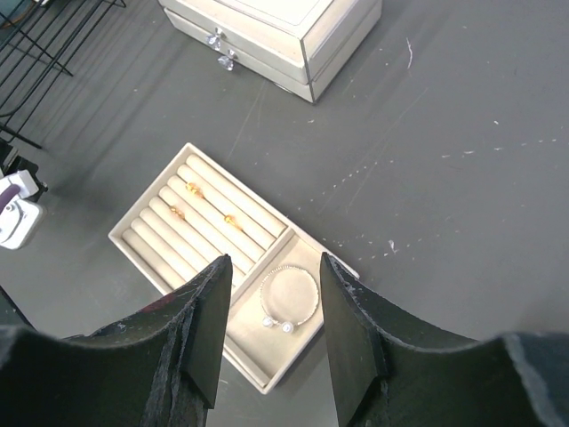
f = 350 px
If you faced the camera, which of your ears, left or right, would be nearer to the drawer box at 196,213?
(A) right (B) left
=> A
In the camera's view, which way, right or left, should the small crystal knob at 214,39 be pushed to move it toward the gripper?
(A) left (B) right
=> B
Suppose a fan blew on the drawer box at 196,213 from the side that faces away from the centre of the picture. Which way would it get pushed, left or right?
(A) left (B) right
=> B
